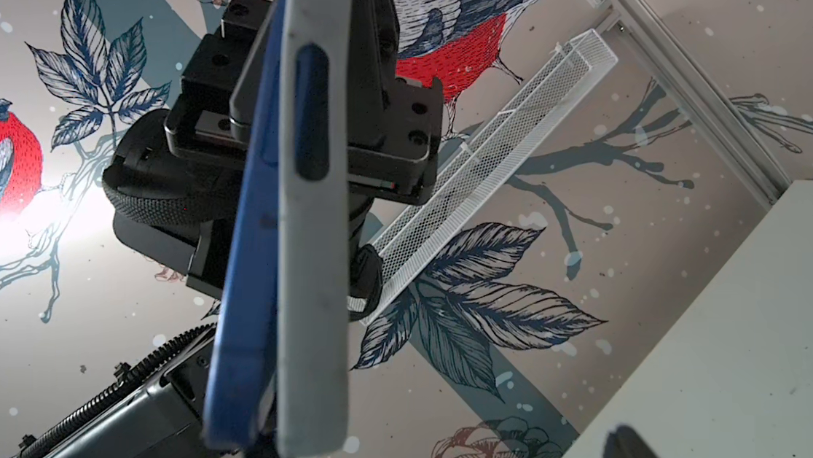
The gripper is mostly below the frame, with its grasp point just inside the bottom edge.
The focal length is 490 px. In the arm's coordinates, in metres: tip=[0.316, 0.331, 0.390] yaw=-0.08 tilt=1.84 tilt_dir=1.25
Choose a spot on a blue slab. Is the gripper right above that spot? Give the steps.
Blue slab: at (245, 270)
Going straight down, the gripper lands: below the image
Gap right in the image ≈ 0.000 m
Gap up in the image ≈ -0.011 m (as if seen from straight overhead; perspective puts the point's pixel above the landing spot)
Image right, in the arm's axes = (cos(yaw), sin(yaw)) = (cos(-0.08), sin(-0.08)) = (0.997, -0.080)
Image up, in the arm's axes = (-sin(yaw), cos(yaw)) = (0.080, 0.997)
Move = gap right × image right + gap up × image up = 0.000 × (0.997, -0.080) + (-0.011) × (0.080, 0.997) = (-0.001, -0.011) m
Goal = tip + move = (0.316, 0.331) + (-0.001, -0.011) = (0.315, 0.320) m
Distance to move = √((-0.001)² + (-0.011)²) = 0.011 m
Lined up (within 0.02 m)? 0.011 < 0.02, so yes
